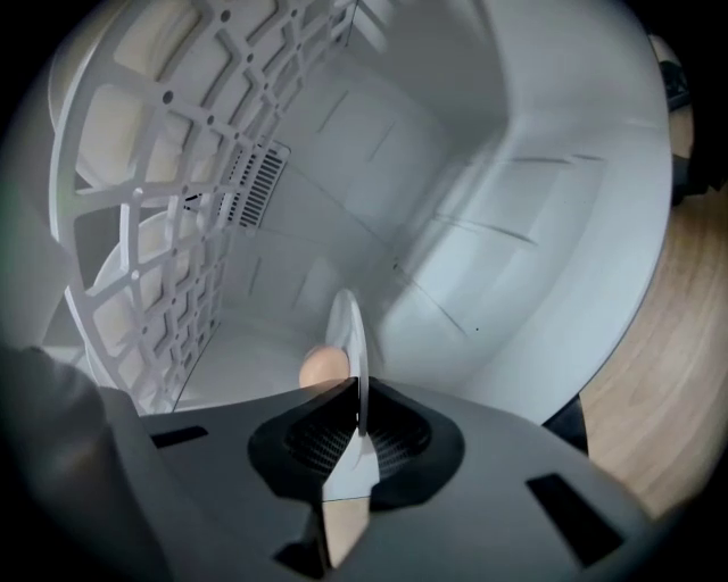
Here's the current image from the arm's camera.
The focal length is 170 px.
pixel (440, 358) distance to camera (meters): 0.09
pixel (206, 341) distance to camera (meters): 0.16
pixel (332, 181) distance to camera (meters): 0.16
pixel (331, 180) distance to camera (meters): 0.16
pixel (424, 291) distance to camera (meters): 0.13
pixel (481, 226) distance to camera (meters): 0.10
